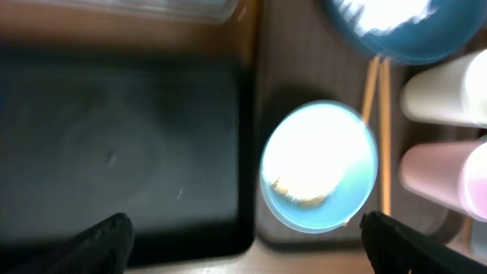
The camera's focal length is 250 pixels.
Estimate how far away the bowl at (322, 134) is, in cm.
27.8
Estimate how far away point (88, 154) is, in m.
0.230
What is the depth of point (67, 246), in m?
0.065
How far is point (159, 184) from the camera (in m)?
0.246
